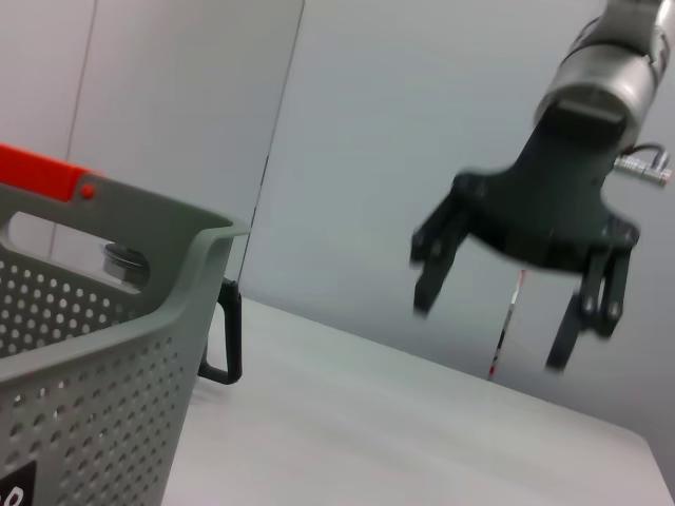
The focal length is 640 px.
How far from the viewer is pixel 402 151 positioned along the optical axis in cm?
89.4

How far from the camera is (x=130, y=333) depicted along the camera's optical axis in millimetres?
250

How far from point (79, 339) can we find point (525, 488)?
1.516 feet

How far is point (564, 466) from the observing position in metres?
0.640

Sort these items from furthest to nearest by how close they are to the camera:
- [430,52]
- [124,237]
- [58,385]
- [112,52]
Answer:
[430,52] → [112,52] → [124,237] → [58,385]

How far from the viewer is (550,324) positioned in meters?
0.879

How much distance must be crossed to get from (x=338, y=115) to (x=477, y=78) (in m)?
0.194

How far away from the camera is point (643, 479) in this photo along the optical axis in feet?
2.175

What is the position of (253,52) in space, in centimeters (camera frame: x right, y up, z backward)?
(-9.8, 26.1, -82.2)

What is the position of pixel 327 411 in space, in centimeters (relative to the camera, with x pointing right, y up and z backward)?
(-0.3, -14.9, -62.0)

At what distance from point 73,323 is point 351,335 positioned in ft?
1.726

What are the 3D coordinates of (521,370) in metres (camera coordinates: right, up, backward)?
(0.264, -0.158, -0.894)

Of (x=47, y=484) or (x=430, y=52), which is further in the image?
(x=430, y=52)

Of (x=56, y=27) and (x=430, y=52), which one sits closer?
(x=56, y=27)

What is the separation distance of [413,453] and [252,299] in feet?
1.483

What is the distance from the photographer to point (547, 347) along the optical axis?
2.893 ft

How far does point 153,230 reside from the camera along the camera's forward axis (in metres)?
0.385

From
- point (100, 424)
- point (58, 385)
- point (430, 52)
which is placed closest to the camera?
point (58, 385)

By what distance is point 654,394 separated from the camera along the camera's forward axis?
2.786ft

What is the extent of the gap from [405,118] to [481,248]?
20.7 cm

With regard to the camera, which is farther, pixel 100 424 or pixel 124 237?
pixel 124 237

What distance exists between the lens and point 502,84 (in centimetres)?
85.6

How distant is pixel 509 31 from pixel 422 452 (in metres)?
0.562
